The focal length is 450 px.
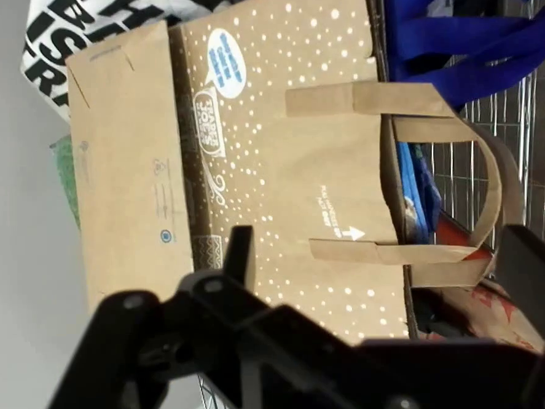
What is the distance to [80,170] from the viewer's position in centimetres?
49.2

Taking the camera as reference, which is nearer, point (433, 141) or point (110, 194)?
point (433, 141)

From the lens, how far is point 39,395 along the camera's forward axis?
0.78 meters

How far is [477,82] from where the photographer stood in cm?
31.3

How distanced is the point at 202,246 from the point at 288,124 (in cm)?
16.8

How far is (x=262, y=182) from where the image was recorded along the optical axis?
0.36 metres

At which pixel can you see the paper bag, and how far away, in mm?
(298, 158), 332 mm

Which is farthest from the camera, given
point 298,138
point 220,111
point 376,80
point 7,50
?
point 7,50

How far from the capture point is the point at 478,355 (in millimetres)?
91

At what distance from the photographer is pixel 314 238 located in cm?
34.7

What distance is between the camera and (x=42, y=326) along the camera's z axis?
2.580ft

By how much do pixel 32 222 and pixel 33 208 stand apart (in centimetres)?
2.3

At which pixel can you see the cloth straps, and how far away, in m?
(464, 38), 0.318 m

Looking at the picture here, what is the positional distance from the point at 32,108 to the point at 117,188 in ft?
1.48

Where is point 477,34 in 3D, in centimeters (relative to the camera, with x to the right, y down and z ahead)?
(15.1, -12.5, 32.3)

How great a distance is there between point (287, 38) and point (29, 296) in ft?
2.23

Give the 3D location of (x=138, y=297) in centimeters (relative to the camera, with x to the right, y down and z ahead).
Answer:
(-3.2, 2.2, 11.1)

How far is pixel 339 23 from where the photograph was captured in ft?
0.93

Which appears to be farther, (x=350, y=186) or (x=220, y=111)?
(x=220, y=111)
